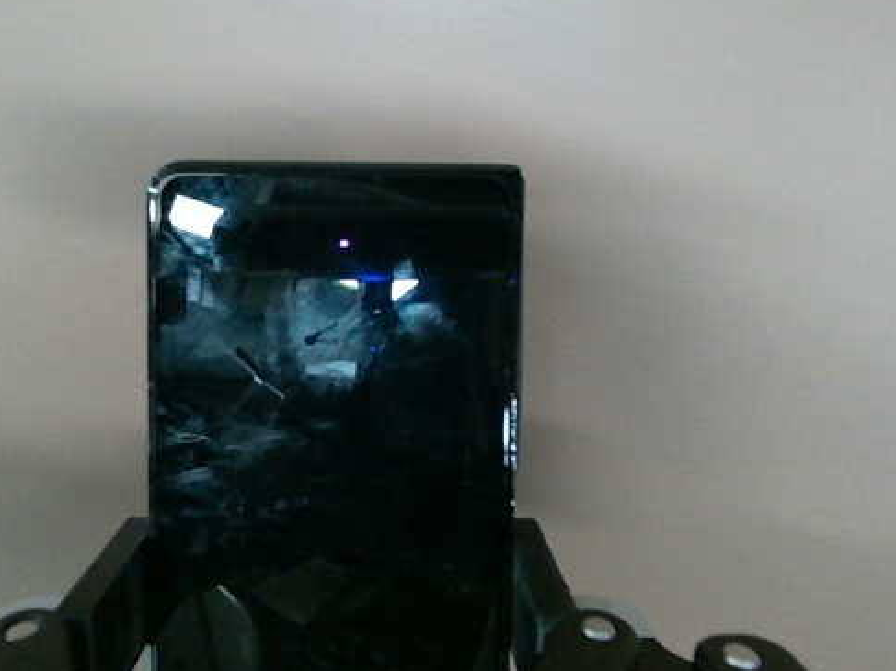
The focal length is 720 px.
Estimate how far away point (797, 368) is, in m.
0.192
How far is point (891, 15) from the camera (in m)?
0.167
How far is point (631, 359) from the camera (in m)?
0.194
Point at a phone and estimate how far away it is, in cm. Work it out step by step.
Location: (335, 304)
Edges: (151, 435), (516, 435)
Span in the image = 516 − 151 = 365 px
Real span ≈ 6.8 cm
Depth = focal length × real span / span in the image = 720 × 6.8 / 365 = 13.4 cm
